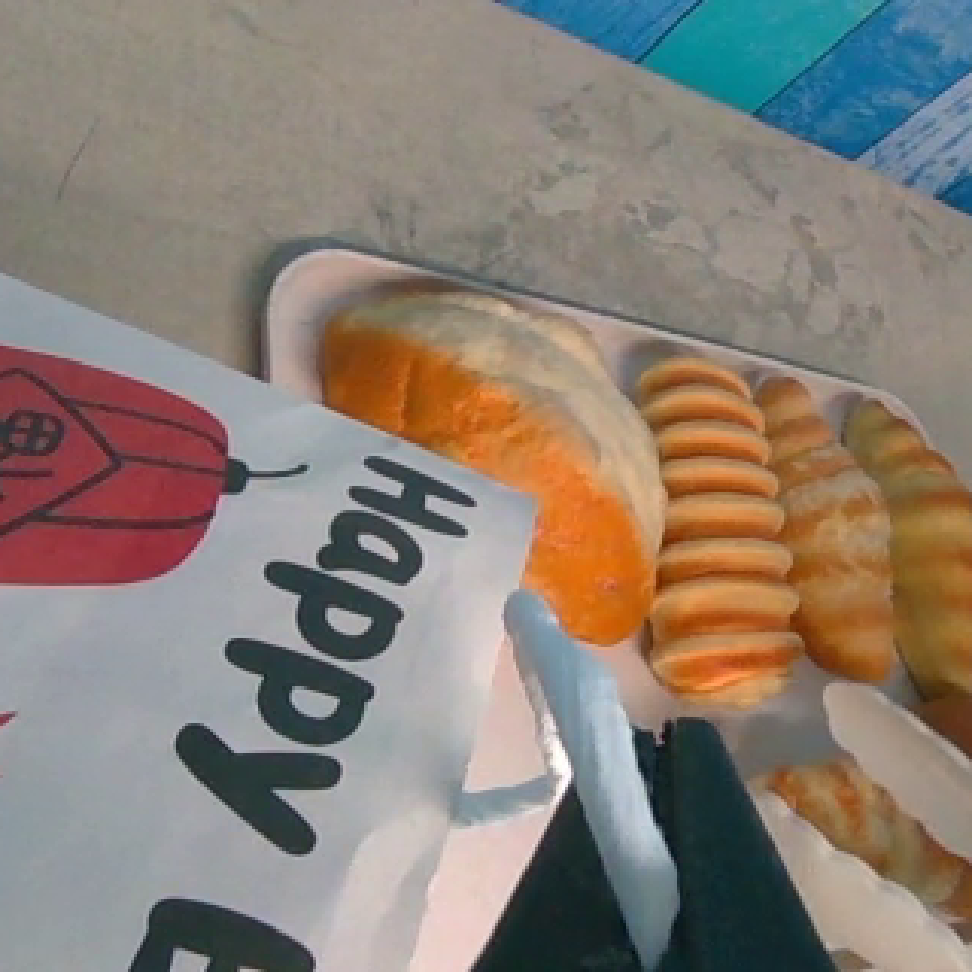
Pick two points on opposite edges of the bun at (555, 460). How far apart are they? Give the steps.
True size ≈ 13.2 cm
Opposite edges: (380, 297), (655, 554)
Apparent size = √((655 - 380)² + (554 - 297)²) = 376 px
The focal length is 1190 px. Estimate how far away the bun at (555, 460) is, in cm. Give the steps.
Distance from the camera = focal length × true size / apparent size = 1190 × 13.2 / 376 = 41.8 cm
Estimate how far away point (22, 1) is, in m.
0.40
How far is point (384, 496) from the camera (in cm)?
17.8
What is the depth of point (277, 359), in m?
0.40
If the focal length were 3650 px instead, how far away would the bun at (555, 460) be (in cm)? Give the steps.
Distance from the camera = focal length × true size / apparent size = 3650 × 13.2 / 376 = 128.1 cm
